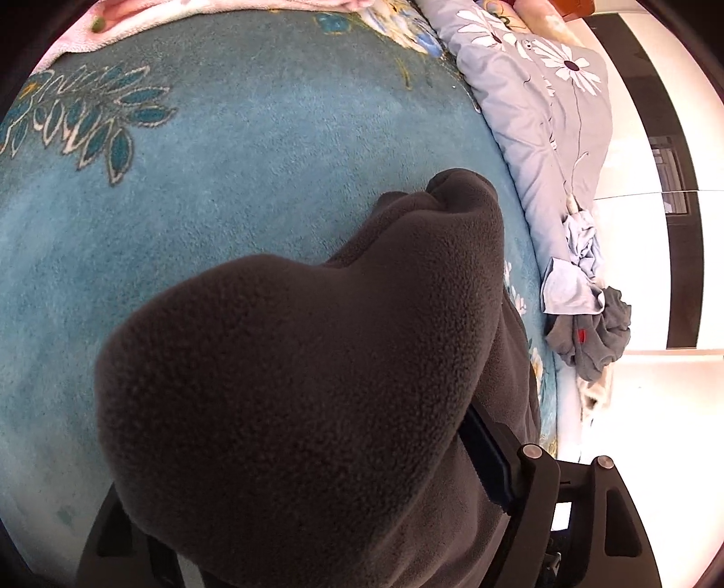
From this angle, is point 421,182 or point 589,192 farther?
point 589,192

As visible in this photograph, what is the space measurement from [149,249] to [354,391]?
0.09 meters

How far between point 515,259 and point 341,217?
0.25 m

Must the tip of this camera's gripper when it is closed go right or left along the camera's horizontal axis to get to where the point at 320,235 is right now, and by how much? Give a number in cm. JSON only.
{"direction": "left", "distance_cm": 2.2}

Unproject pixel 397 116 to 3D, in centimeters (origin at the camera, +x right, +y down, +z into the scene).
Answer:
(2.4, -15.4, 17.1)

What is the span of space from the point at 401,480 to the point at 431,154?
8.80 inches

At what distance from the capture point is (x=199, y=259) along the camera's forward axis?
0.302ft

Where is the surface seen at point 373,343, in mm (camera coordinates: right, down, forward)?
(2, 7, 77)

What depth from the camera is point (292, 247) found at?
0.12 m

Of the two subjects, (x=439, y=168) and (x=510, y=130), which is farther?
(x=510, y=130)

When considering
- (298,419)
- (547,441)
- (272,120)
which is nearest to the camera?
(298,419)

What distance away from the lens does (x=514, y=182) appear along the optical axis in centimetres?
31.0

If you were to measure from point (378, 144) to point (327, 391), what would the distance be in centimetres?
16.1

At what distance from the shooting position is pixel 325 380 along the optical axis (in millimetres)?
67

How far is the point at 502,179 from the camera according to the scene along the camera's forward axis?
28.7 cm

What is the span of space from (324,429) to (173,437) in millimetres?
35

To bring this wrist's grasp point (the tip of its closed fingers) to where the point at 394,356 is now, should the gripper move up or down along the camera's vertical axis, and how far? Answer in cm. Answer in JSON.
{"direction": "up", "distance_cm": 2.4}

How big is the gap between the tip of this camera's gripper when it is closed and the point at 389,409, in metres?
0.06

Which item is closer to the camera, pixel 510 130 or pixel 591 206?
pixel 510 130

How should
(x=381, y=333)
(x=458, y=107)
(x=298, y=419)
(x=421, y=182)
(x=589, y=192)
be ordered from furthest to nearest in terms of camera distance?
(x=589, y=192)
(x=458, y=107)
(x=421, y=182)
(x=381, y=333)
(x=298, y=419)

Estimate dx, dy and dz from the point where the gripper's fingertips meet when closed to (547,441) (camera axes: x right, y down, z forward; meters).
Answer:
(0.345, 0.202, 0.276)

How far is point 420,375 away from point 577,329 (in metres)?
0.39

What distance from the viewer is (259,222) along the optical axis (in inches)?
4.28

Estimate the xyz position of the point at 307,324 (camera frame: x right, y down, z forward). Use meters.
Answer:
(-0.015, 0.002, 0.072)

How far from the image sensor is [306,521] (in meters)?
0.05

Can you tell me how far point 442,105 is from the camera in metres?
0.22

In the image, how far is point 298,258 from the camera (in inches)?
4.76
